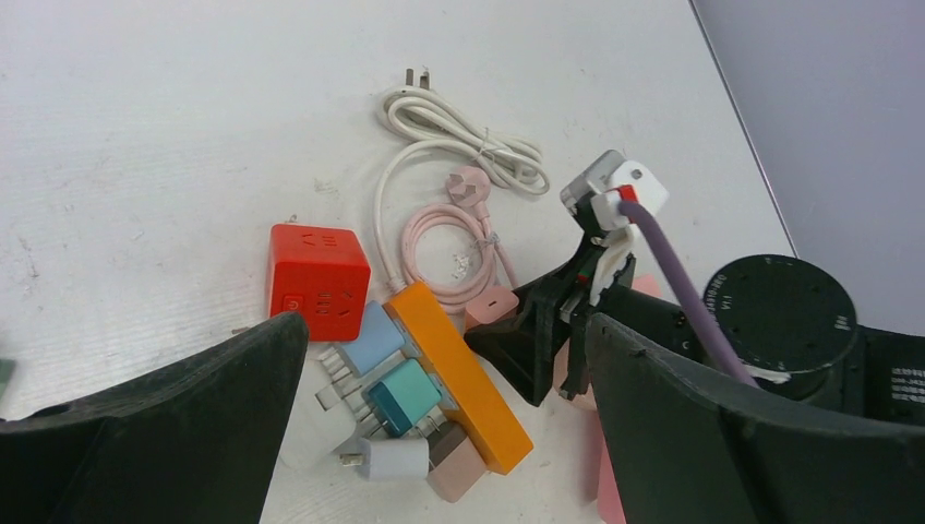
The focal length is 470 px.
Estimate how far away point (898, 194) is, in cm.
61.2
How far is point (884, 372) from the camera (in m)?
0.22
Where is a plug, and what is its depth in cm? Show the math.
Pixel: (467, 180)
Edges: (448, 190), (489, 194)
Size in the image = sqrt((489 - 448)^2 + (194 - 190)^2) = 41 px
True size: about 3.7 cm
Distance from the camera = focal length * true size / size in the image = 470 * 3.7 / 41 = 42.4 cm
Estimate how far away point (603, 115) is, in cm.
56.1
